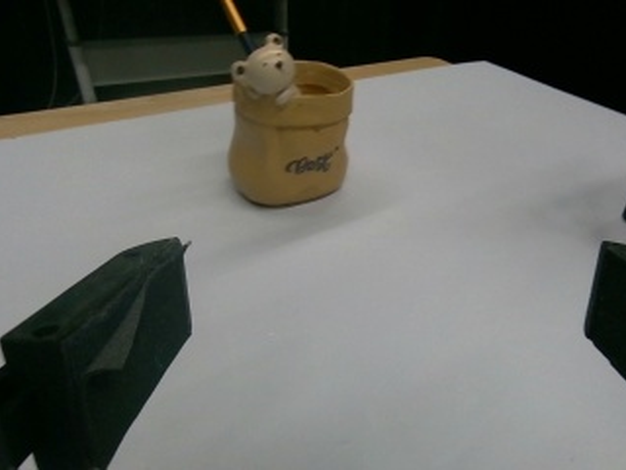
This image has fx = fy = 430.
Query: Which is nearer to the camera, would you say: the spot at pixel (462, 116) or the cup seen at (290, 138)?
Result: the cup seen at (290, 138)
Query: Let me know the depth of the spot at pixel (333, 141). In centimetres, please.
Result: 27.8 centimeters
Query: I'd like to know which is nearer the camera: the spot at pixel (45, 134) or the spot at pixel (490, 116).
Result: the spot at pixel (45, 134)
